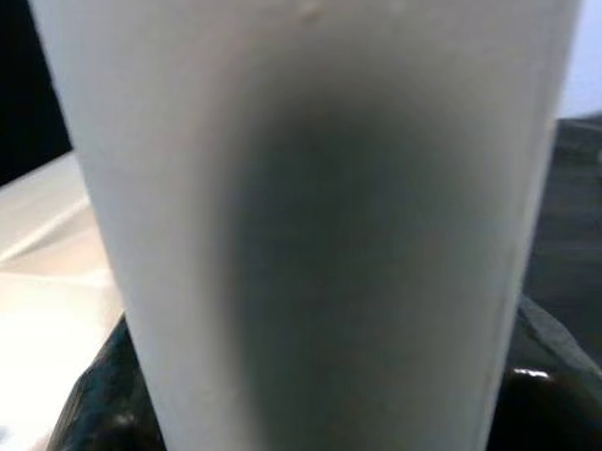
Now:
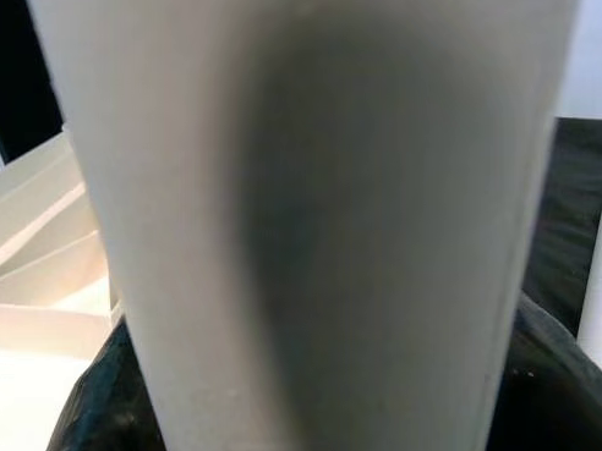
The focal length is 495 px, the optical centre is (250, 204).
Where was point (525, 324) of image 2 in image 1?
on the gripper
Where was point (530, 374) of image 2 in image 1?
on the gripper
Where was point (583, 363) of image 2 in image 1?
on the gripper
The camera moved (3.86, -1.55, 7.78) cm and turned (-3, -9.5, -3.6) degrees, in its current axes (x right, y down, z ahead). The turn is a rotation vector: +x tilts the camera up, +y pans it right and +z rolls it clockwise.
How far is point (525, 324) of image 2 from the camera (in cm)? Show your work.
In image 1: it moves with the camera, so can't triangulate
Depth ~ 6.7 cm
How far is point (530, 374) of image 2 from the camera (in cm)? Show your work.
In image 1: it moves with the camera, so can't triangulate
Depth ~ 6.3 cm
